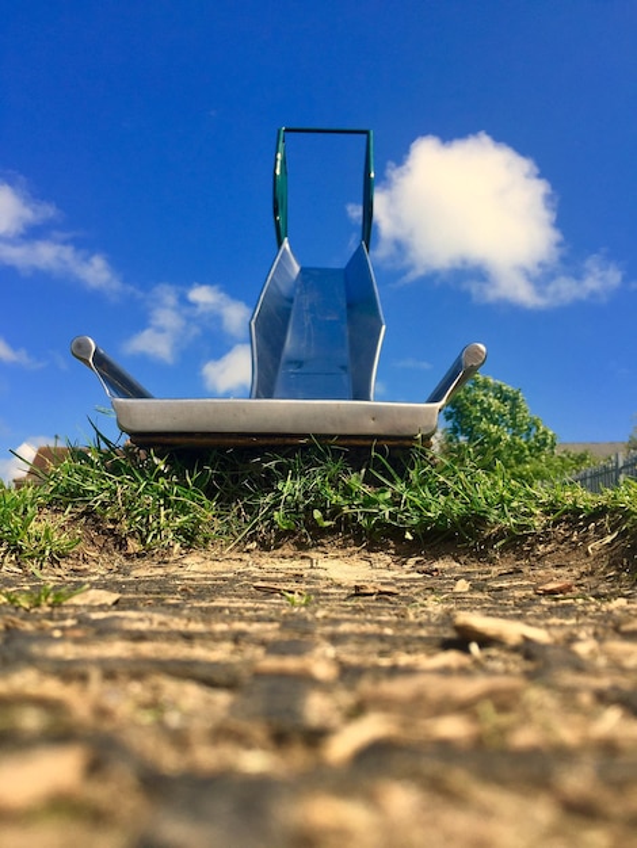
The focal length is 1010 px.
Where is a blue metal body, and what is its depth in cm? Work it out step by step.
Pixel: (316, 312)
Opposite edges: (313, 398), (324, 130)
Size in the image = sqrt((324 - 313)^2 + (398 - 130)^2) = 268 px
Real size ≈ 120.0 cm
Distance = focal length * real size / size in the image = 1010 * 120.0 / 268 = 452.2 cm
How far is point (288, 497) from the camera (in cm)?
296.8
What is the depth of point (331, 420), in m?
2.940
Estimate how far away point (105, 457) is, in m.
3.076
